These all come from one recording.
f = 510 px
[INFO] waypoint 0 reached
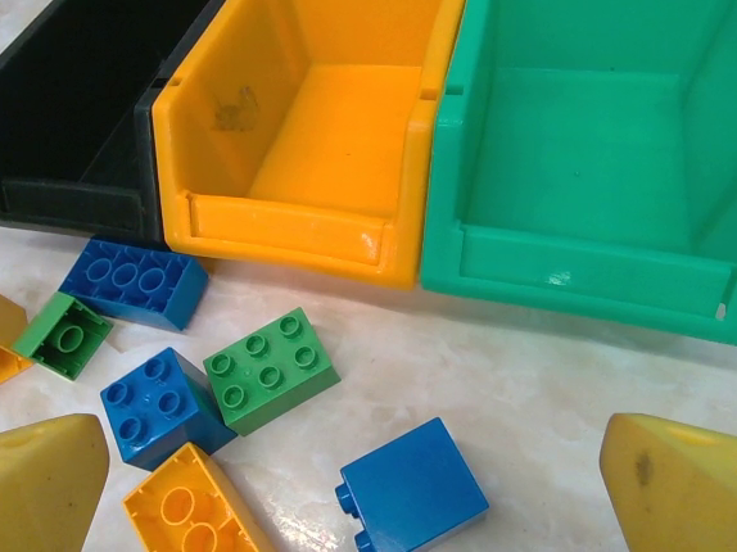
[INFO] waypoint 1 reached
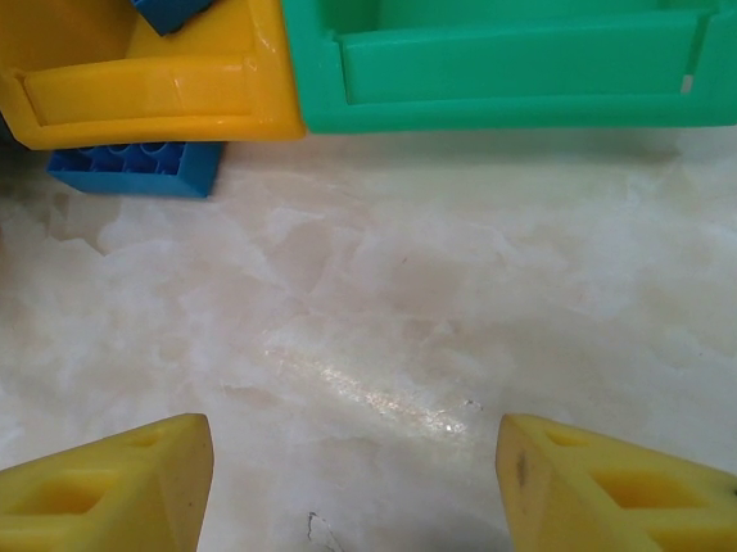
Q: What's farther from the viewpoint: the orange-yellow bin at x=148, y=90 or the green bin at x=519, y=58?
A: orange-yellow bin
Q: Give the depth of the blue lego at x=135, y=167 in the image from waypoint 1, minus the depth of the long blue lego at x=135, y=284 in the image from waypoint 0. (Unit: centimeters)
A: -4.8
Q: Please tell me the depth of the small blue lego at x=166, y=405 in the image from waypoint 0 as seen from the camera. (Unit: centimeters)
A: 18.6
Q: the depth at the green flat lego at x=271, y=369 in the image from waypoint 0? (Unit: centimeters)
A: 20.5
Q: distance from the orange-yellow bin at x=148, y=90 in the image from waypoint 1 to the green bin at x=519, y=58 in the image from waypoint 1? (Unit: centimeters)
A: 12.0
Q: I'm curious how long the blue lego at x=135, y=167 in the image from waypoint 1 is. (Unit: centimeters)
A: 6.8
